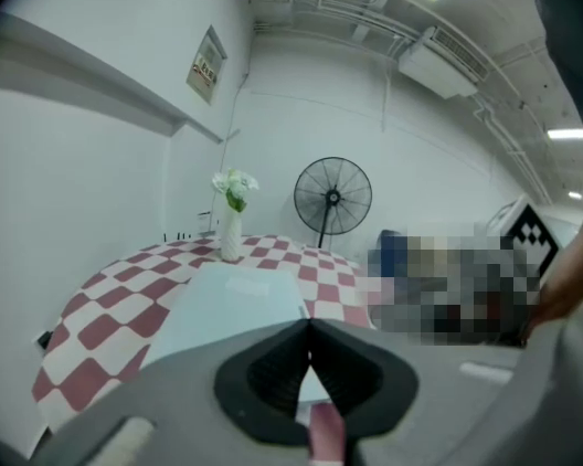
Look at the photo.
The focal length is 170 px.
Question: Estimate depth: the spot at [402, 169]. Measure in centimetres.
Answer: 180.2 cm

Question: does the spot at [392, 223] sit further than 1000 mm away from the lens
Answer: yes

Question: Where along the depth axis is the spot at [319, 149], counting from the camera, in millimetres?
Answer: 1731 mm

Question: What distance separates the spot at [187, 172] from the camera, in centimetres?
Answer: 122.2 cm

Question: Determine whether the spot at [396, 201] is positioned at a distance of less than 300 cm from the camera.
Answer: yes

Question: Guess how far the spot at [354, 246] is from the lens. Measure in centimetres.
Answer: 202.1 cm

